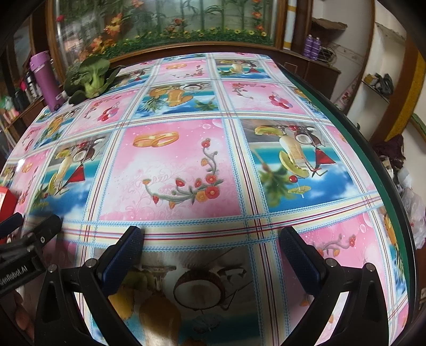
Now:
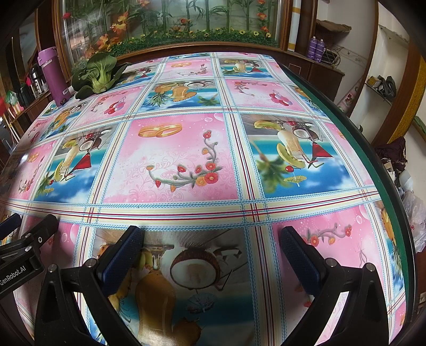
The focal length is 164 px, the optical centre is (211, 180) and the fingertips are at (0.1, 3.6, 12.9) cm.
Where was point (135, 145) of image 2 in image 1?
[130, 157]
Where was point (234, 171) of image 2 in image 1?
[236, 184]
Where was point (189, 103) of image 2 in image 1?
[186, 108]
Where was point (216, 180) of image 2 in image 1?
[218, 194]
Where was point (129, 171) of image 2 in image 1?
[125, 186]
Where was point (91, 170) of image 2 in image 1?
[85, 183]
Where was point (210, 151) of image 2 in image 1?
[210, 162]
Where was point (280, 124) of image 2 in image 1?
[281, 129]
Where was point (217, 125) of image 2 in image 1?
[215, 132]
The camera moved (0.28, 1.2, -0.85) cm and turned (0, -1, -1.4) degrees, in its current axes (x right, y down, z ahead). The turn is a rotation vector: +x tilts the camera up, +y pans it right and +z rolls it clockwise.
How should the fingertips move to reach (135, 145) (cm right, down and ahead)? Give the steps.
Same point in image 1: (130, 157)
Lens distortion: small
Without the rotation = (130, 157) rotated by (0, 1, 1.4) degrees = (134, 155)
Disparity in y = 155 - 145 = 10 px
Pixels from centre = 155 - 180 = -25 px
Depth = (focal length · move down - pixels from centre · move ahead) / disparity = (164 · 1.2 - (-25) · (-0.85)) / 10 = (196.8 - 21.25) / 10 = 175.55 / 10 = 17.6 cm
Right of the camera ≈ -8.9 cm
Down from the camera ≈ -4.0 cm
Offset = (right, down, depth) - fingertips = (-8.9, -4.0, 17.6) - (0.1, 3.6, 12.9) = (-9.0, -7.6, 4.7) cm
Would closing now pinch that exact spot? no
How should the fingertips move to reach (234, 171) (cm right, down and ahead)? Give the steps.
Same point in image 1: (236, 184)
Lens distortion: small
Without the rotation = (236, 184) rotated by (0, 1, 1.4) degrees = (239, 185)
Disparity in y = 185 - 171 = 14 px
Pixels from centre = 185 - 180 = 5 px
Depth = (focal length · move down - pixels from centre · move ahead) / disparity = (164 · 1.2 - 5 · (-0.85)) / 14 = (196.8 - (-4.25)) / 14 = 201.05 / 14 = 14.4 cm
Right of the camera = (x - centre x) · depth / focal length = (234 - 211) · 14.4 / 164 = 2.0 cm
Down from the camera = (y - centre y) · depth / focal length = (171 - 180) · 14.4 / 164 = -0.8 cm
Offset = (right, down, depth) - fingertips = (2.0, -0.8, 14.4) - (0.1, 3.6, 12.9) = (1.9, -4.4, 1.5) cm
Would closing now pinch that exact spot? no
